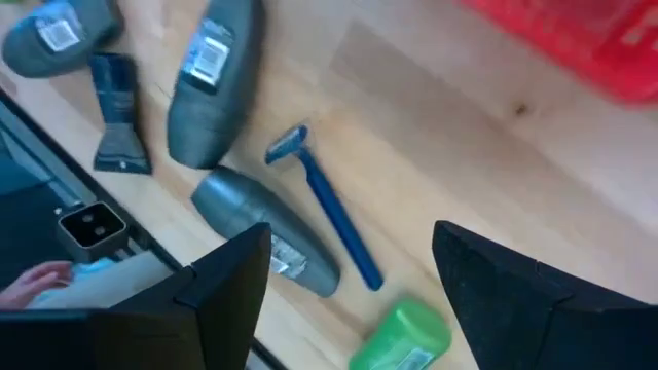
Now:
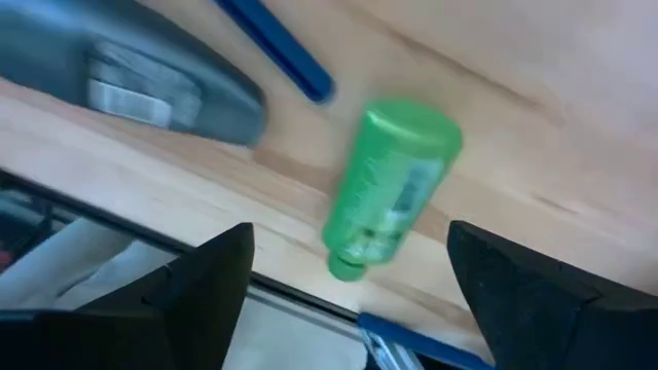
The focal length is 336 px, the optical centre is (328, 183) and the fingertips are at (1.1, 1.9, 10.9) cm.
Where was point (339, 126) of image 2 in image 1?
[379, 304]
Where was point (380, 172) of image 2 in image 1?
[398, 347]
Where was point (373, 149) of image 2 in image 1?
[396, 332]
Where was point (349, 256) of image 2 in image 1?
out of view
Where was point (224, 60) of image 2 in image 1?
[324, 247]
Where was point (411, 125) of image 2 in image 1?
[422, 327]
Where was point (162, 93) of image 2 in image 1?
[287, 260]
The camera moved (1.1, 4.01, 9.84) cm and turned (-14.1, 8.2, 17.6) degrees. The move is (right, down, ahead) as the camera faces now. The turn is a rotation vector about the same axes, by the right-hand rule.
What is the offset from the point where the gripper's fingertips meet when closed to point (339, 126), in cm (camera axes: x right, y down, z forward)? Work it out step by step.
Same point in image 1: (379, 304)
Lens distortion: small
With the camera's turn undone = (379, 304) rotated by (14.1, -8.2, -17.6) degrees = (349, 204)
Disparity in y = 204 - 126 = 78 px
Pixels from centre = 204 - 183 = 21 px
Depth = (focal length * move down - pixels from centre * move ahead) / disparity = (336 * 4.01 - 21 * 9.84) / 78 = (1347.36 - 206.64) / 78 = 1140.72 / 78 = 14.6 cm
Right of the camera = (x - centre x) * depth / focal length = (339 - 328) * 14.6 / 336 = 0.5 cm
Down from the camera = (y - centre y) * depth / focal length = (126 - 183) * 14.6 / 336 = -2.5 cm
Offset = (right, down, depth) - fingertips = (0.5, -2.5, 14.6) - (1.1, 1.9, 10.9) = (-0.6, -4.4, 3.7) cm
Would closing now pinch that exact spot? no
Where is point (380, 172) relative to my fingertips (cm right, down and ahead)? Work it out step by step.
Same point in image 1: (398, 347)
Lens distortion: small
With the camera's turn undone = (398, 347) rotated by (14.1, -8.2, -17.6) degrees = (376, 234)
Disparity in y = 234 - 172 = 62 px
Pixels from centre = 234 - 183 = 51 px
Depth = (focal length * move down - pixels from centre * move ahead) / disparity = (336 * 4.01 - 51 * 9.84) / 62 = (1347.36 - 501.84) / 62 = 845.52 / 62 = 13.6 cm
Right of the camera = (x - centre x) * depth / focal length = (380 - 328) * 13.6 / 336 = 2.1 cm
Down from the camera = (y - centre y) * depth / focal length = (172 - 183) * 13.6 / 336 = -0.4 cm
Offset = (right, down, depth) - fingertips = (2.1, -0.4, 13.6) - (1.1, 1.9, 10.9) = (1.0, -2.3, 2.7) cm
Would closing now pinch that exact spot? no
